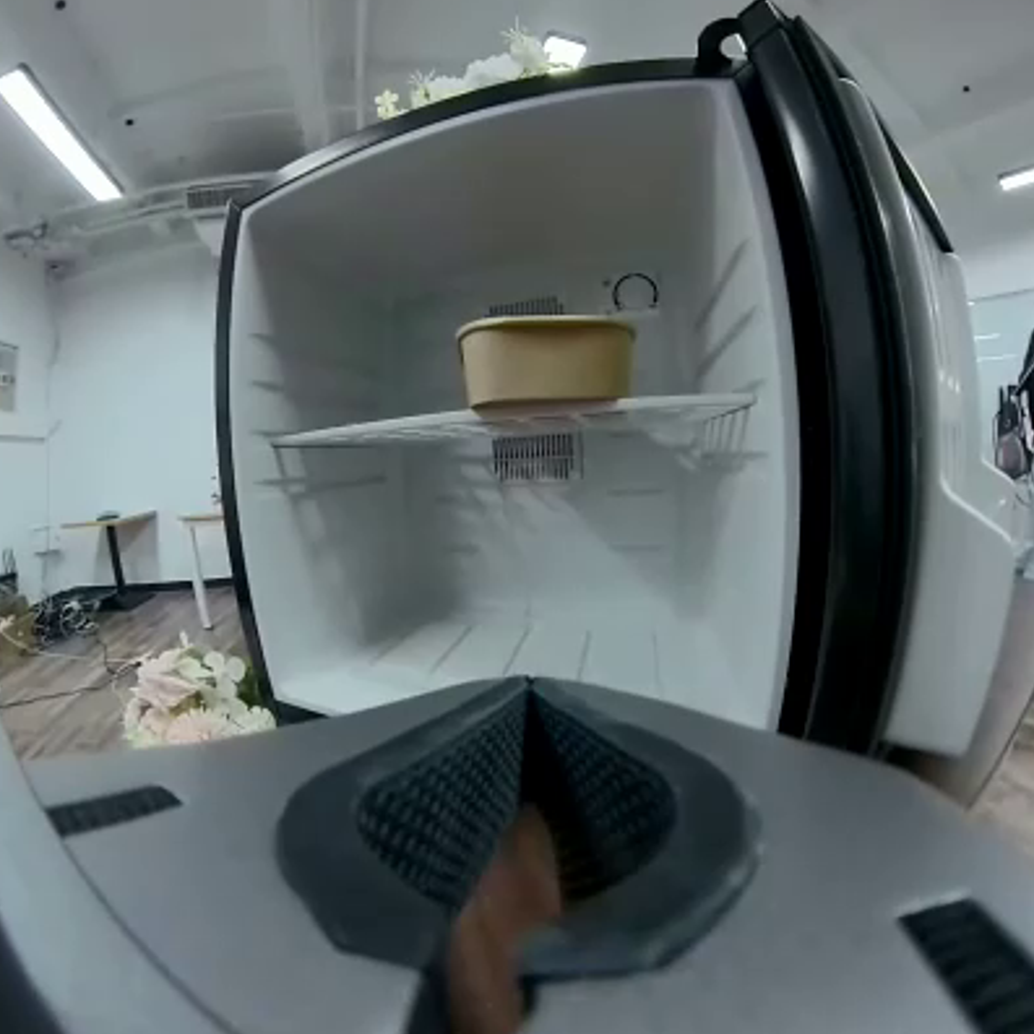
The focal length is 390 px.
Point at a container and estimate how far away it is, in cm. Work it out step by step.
Pixel: (519, 358)
Edge pixels: (463, 364), (632, 354)
Size in pixels = √((632 − 463)² + (364 − 354)²) = 169 px
True size ≈ 10.1 cm
Distance from the camera = focal length × true size ÷ size in pixels = 390 × 10.1 ÷ 169 = 23.3 cm
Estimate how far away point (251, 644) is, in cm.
27.6
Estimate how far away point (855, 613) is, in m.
0.149
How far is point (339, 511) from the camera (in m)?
0.365
